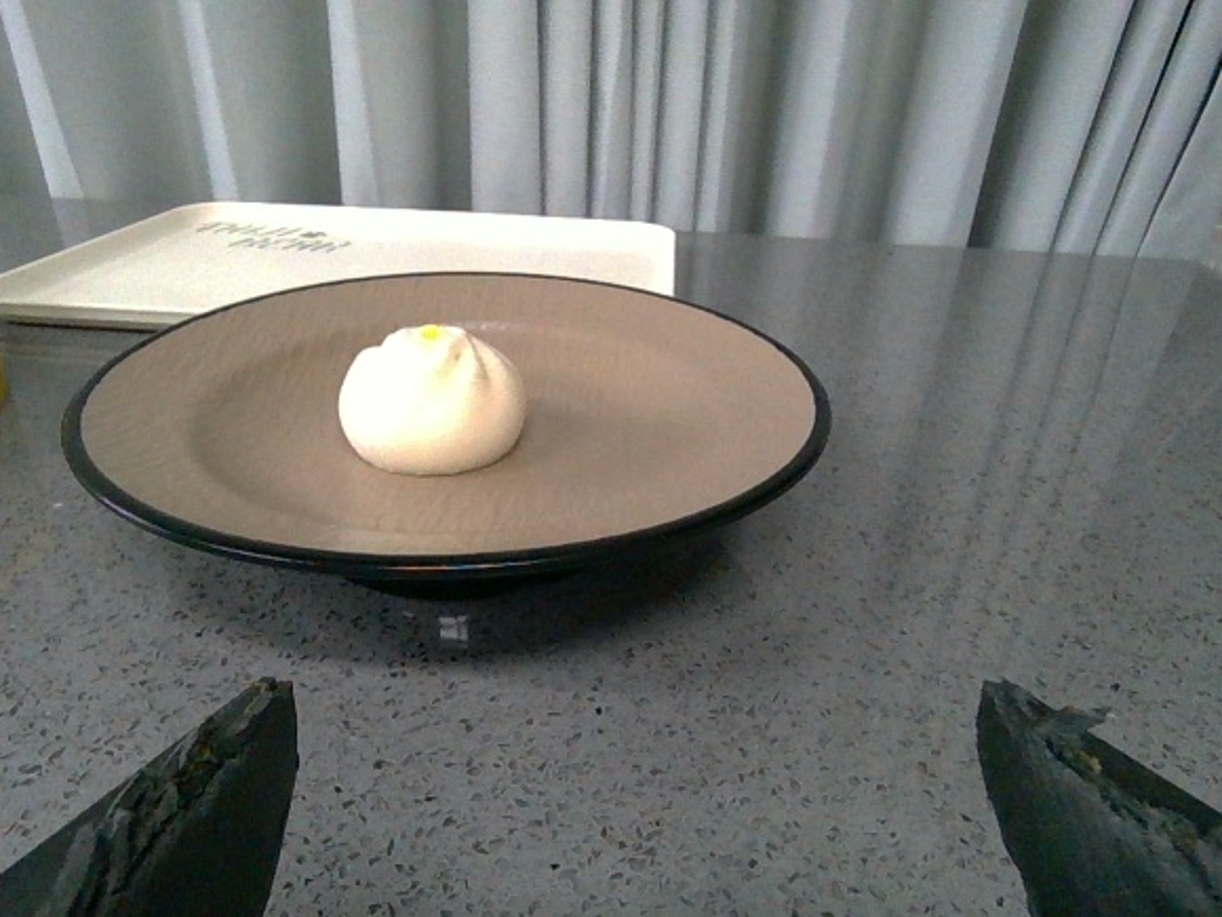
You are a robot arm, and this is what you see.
Measure the width of the white pleated bun from the image.
(A) 6 centimetres
(B) 3 centimetres
(C) 2 centimetres
(D) 11 centimetres
A
The beige plate and the cream tray: which of them is farther from the lens?
(A) the cream tray
(B) the beige plate
A
